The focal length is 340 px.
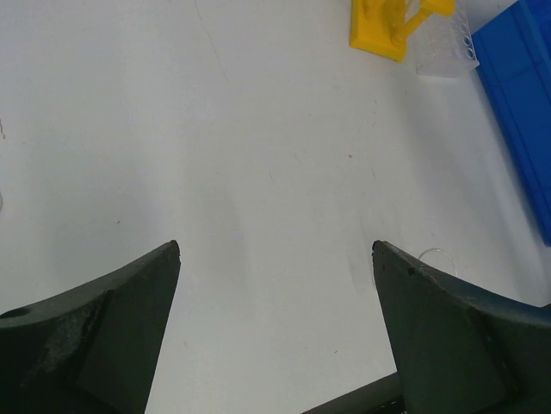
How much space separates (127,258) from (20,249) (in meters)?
0.08

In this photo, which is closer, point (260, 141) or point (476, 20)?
point (260, 141)

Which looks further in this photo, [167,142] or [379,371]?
[379,371]

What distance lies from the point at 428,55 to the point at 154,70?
364 millimetres

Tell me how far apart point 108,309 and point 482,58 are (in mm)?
579

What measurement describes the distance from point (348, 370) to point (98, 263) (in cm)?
26.4

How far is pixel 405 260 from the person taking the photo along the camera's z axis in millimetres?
113

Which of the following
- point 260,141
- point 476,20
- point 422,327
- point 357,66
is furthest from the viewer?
point 476,20

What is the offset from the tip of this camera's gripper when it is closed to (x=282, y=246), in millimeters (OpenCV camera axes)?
(6, 20, 195)

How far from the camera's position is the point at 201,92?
1.111 feet

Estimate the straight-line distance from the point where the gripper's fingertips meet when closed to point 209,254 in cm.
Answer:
18.1

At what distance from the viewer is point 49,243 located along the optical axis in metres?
0.27

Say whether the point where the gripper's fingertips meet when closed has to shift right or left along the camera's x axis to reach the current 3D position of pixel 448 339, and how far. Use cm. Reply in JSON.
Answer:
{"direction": "right", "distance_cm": 4.3}

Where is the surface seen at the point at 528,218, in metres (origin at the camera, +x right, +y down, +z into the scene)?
(0.363, 0.013, 0.484)

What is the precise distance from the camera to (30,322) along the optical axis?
0.07m

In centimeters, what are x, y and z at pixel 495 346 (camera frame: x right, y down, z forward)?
(4.1, 2.6, 6.3)

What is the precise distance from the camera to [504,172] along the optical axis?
0.48 m

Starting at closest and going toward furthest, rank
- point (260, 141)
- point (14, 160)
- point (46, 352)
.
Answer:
1. point (46, 352)
2. point (14, 160)
3. point (260, 141)

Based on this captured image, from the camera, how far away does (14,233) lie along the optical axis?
0.26 metres

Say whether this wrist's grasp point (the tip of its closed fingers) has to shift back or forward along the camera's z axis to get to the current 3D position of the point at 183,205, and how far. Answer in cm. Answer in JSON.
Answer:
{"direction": "forward", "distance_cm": 16.6}

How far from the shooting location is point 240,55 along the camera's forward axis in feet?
1.19

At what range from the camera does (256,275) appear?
33.0cm

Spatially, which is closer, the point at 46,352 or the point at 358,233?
the point at 46,352

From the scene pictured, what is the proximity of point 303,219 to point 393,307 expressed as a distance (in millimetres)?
240

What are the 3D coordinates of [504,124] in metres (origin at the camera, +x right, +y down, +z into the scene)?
(0.331, -0.124, 0.486)

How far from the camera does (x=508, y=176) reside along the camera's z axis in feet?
1.58

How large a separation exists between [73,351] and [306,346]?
0.29m
